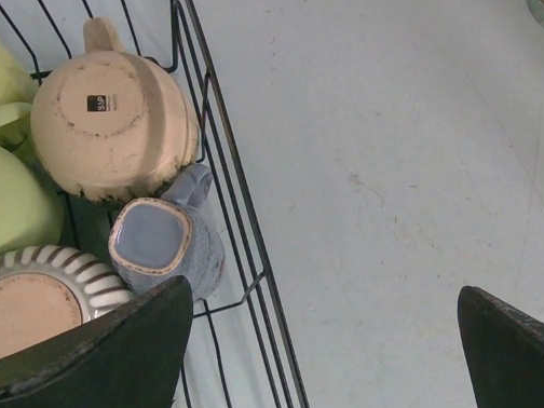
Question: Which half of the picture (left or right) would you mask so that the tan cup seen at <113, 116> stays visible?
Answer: right

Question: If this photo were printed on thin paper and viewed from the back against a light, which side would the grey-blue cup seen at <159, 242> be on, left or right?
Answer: right

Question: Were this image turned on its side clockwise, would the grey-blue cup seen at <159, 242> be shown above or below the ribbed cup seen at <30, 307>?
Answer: below

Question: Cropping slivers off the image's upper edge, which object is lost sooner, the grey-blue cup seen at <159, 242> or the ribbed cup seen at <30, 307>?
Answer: the grey-blue cup

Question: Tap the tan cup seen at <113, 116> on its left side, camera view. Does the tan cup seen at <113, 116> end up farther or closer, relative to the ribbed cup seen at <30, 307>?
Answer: farther

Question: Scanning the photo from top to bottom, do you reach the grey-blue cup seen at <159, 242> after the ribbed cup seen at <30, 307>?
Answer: no

